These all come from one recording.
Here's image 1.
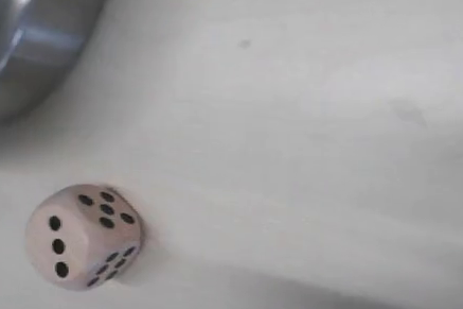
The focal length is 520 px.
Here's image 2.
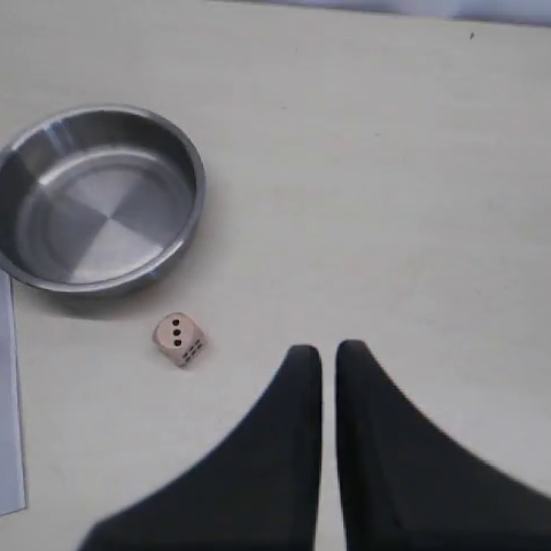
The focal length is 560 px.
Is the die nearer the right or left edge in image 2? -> Left
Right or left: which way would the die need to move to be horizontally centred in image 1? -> Right
